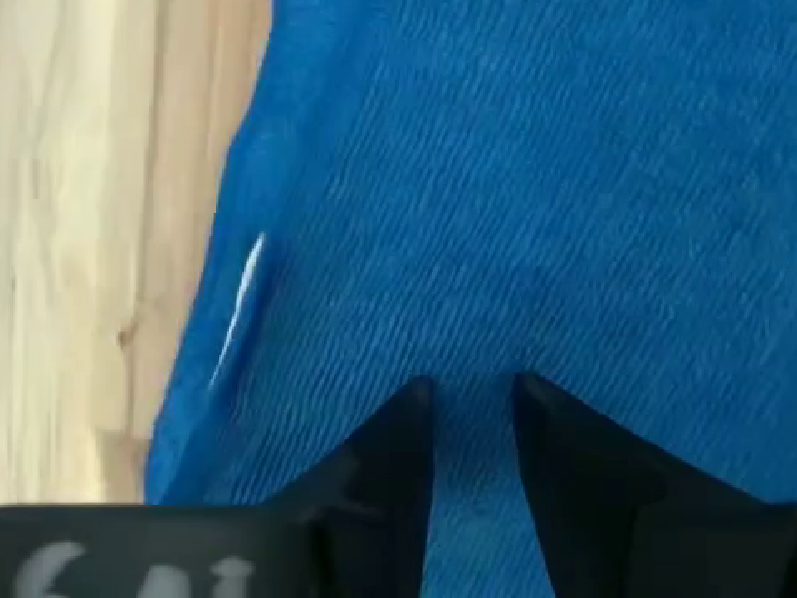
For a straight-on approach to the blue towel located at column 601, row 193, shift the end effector 0.025 m to the right and 0.040 m up.
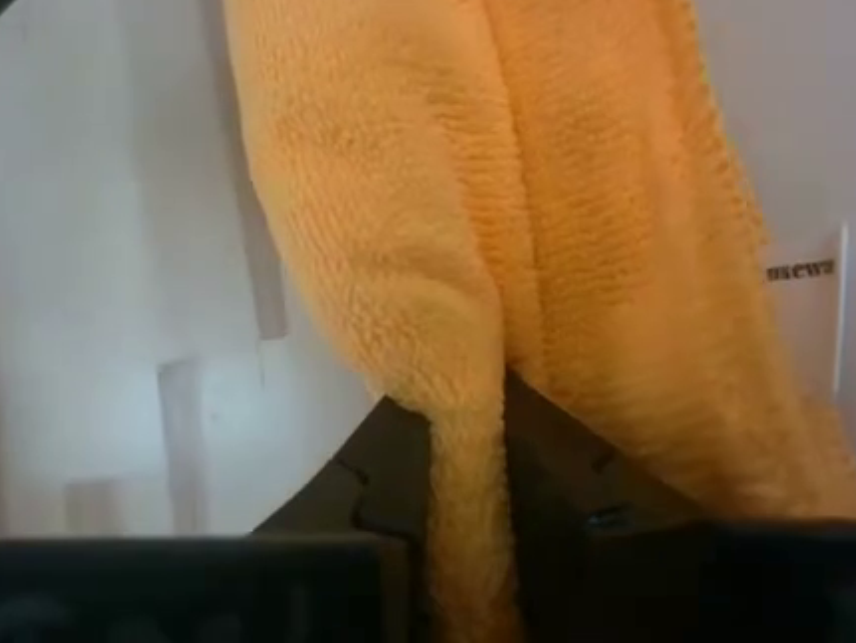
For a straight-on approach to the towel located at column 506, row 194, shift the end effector 0.009 m to the right and 0.034 m up.
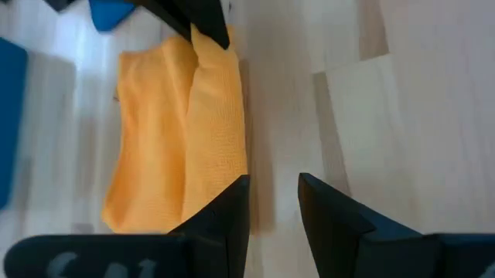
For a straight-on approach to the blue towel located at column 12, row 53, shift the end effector 0.345 m to the left and 0.053 m up.
